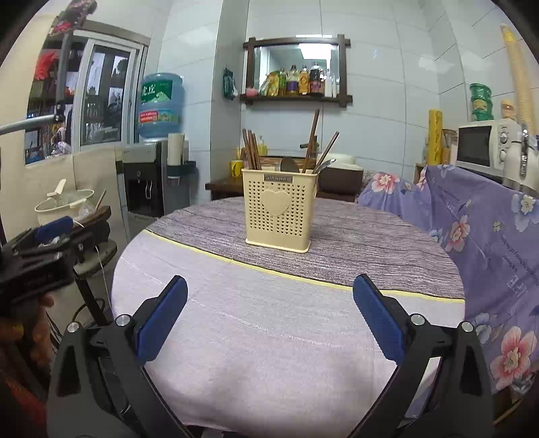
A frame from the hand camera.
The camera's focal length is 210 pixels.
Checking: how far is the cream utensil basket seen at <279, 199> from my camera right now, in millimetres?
About 382 mm from the camera.
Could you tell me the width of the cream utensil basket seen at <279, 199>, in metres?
0.132 m, roughly.
